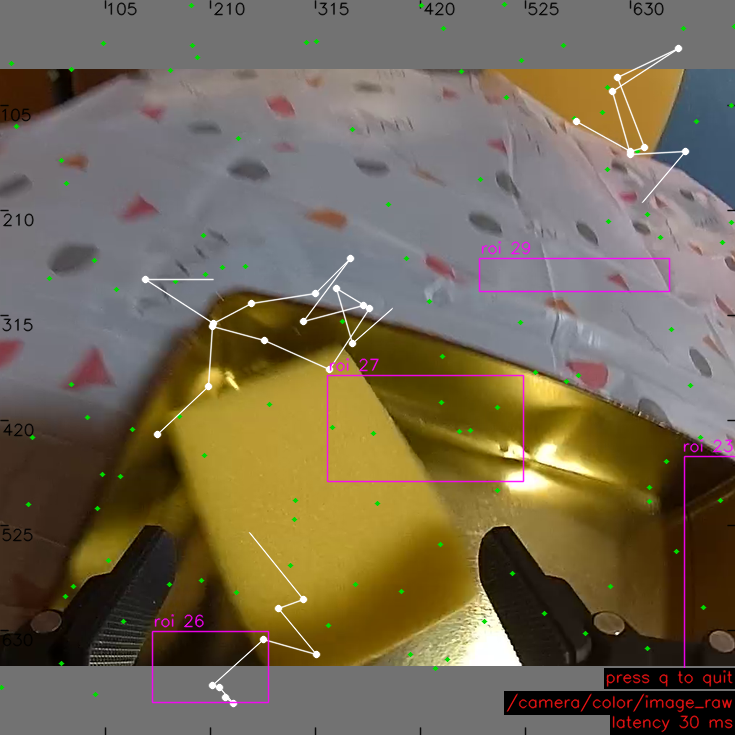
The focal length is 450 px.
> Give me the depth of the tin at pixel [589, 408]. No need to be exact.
17 cm.
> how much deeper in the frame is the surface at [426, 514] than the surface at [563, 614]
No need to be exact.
7 cm.
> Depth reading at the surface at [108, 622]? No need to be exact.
7 cm.
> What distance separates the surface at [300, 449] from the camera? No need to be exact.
14 cm.
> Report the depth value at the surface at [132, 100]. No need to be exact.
36 cm.
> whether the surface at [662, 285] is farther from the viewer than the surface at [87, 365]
Yes.
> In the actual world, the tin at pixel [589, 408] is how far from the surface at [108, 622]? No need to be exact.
18 cm.
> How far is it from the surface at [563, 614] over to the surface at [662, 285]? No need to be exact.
43 cm.
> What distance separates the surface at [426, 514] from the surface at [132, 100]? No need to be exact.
47 cm.
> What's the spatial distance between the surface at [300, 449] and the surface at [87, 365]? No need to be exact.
12 cm.
